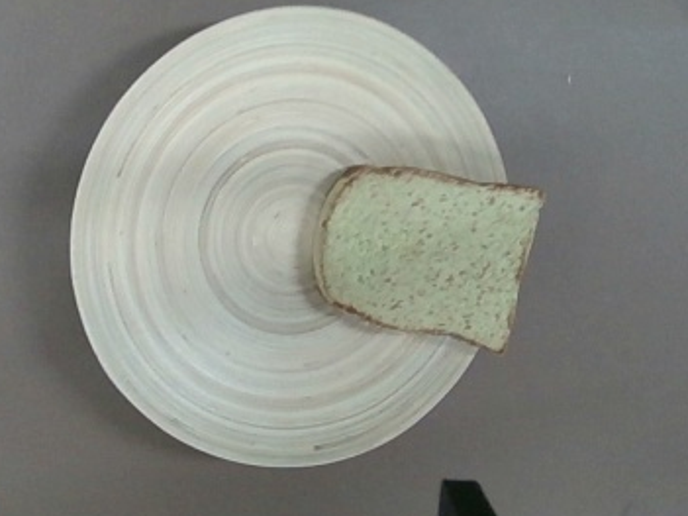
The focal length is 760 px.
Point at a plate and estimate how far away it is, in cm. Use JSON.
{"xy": [218, 250], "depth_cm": 50.4}
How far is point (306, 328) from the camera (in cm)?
52.7
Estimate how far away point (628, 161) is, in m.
0.61
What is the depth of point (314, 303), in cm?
52.8
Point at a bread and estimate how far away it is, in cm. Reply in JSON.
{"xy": [430, 254], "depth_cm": 51.1}
